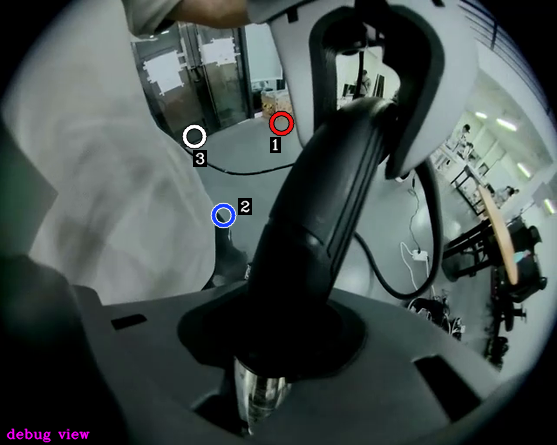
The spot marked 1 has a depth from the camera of 2.2 m.
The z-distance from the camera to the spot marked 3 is 1.7 m.
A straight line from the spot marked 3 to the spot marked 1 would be 1.6 m long.
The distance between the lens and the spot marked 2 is 1.2 m.
